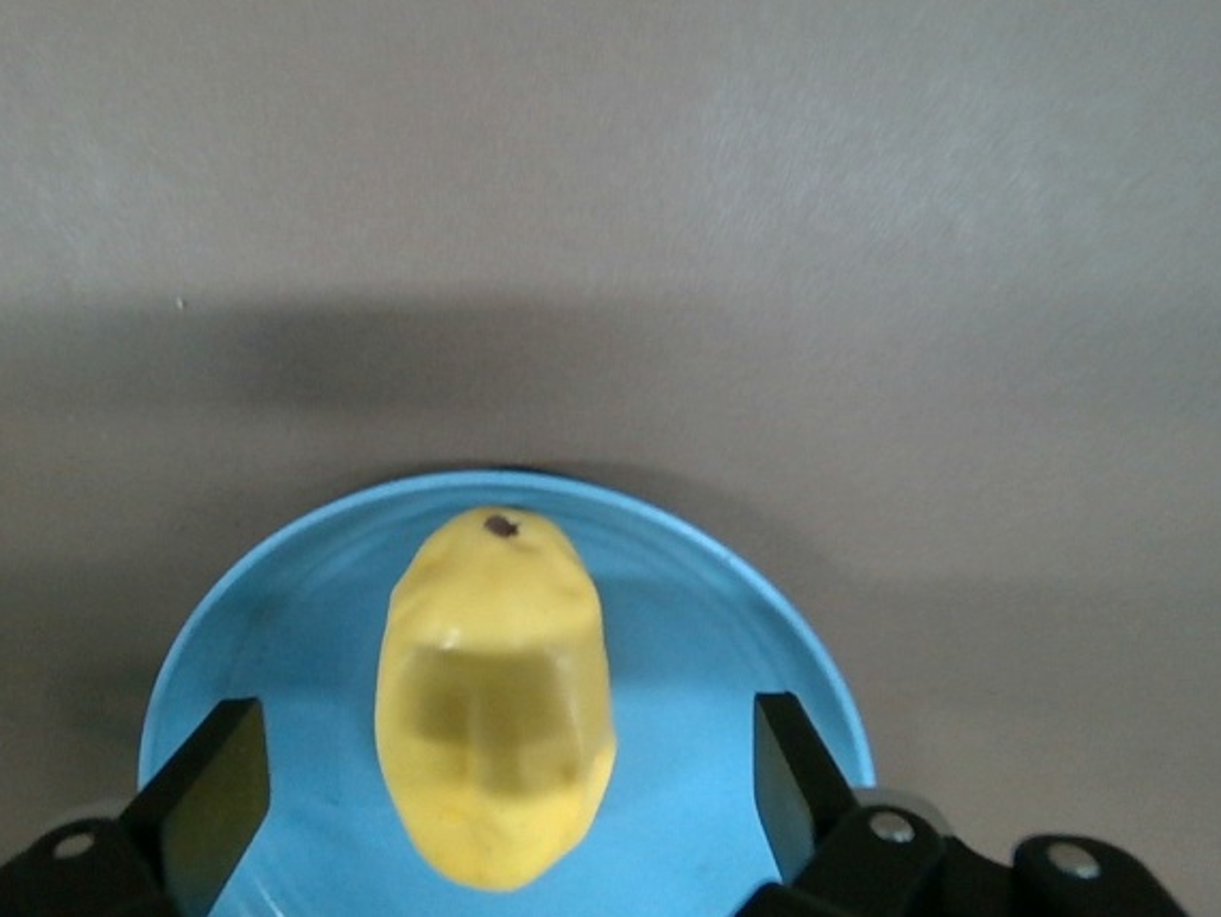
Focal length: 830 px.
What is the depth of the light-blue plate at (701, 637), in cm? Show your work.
Physical size ≈ 17.5 cm
Edges: (151, 699), (851, 699)
Apparent size = 851 - 151 = 700 px
Distance = focal length × physical size / apparent size = 830 × 17.5 / 700 = 20.8 cm
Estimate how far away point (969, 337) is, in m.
0.207
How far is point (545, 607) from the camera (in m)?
0.174
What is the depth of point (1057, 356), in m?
0.207
